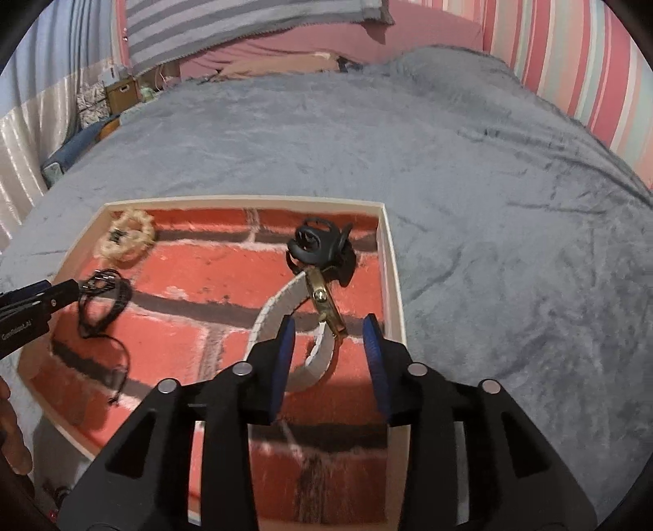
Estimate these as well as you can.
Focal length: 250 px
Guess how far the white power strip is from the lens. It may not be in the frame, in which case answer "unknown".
unknown

Where in the image can you see a cream scrunchie? It may not be in the frame, in which case answer "unknown".
[126, 237]

